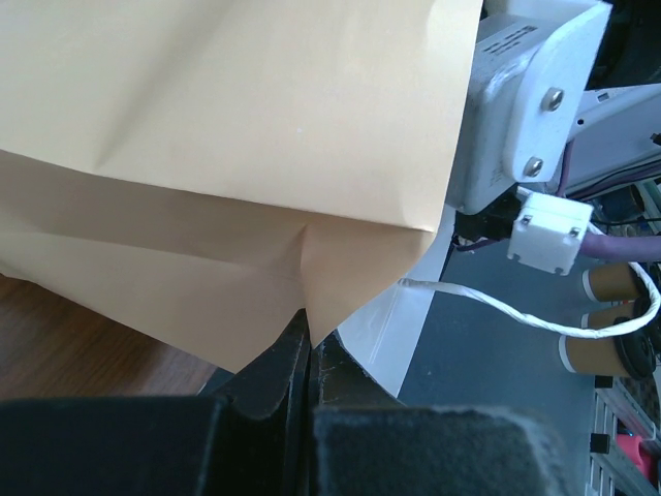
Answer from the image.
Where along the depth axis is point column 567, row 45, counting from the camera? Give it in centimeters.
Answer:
around 9 centimeters
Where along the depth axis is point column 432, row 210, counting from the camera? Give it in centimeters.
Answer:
around 9 centimeters
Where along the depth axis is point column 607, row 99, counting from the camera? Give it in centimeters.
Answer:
around 38 centimeters
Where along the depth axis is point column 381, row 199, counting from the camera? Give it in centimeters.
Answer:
around 9 centimeters
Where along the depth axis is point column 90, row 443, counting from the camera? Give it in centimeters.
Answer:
around 3 centimeters
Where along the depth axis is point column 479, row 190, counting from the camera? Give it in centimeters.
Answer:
around 11 centimeters
